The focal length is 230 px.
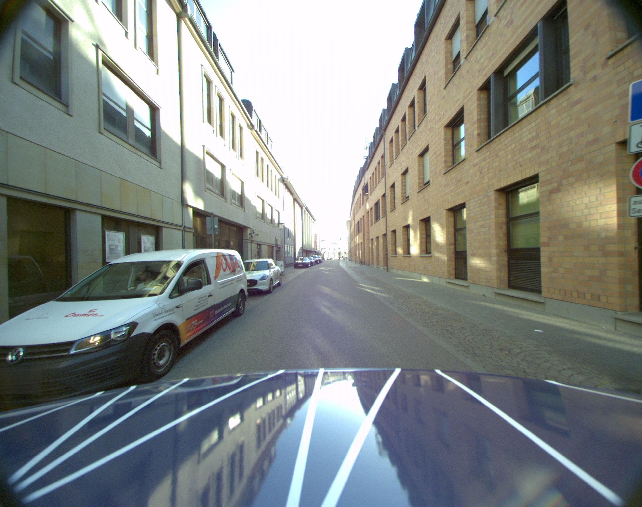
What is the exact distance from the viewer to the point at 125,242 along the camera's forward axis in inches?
272

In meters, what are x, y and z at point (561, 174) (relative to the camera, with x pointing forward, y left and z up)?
(5.12, -5.42, 1.86)

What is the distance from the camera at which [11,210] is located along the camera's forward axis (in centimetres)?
428

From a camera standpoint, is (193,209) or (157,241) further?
(193,209)

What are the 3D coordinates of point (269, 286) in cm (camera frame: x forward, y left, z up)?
(926, 218, -124)

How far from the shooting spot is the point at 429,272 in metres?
12.0

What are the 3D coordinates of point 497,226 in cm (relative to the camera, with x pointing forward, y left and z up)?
(712, -555, 94)

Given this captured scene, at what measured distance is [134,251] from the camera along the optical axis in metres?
7.25

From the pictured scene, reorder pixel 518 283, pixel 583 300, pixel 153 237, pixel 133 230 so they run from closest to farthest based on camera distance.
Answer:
1. pixel 583 300
2. pixel 518 283
3. pixel 133 230
4. pixel 153 237

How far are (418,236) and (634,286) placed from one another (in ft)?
30.7

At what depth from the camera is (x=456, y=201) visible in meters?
9.29

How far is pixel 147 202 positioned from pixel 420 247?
42.4ft

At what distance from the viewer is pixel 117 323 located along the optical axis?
2719 mm

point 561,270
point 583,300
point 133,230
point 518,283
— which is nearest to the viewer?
point 583,300

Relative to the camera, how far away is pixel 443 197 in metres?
10.3

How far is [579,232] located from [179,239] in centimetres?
1224

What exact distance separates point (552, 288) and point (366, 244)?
2563cm

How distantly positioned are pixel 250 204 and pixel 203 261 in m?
14.3

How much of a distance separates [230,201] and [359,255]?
27450 mm

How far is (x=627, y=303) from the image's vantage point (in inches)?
162

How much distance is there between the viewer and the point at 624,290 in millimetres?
4115

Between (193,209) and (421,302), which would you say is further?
(193,209)

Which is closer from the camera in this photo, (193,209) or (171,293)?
(171,293)
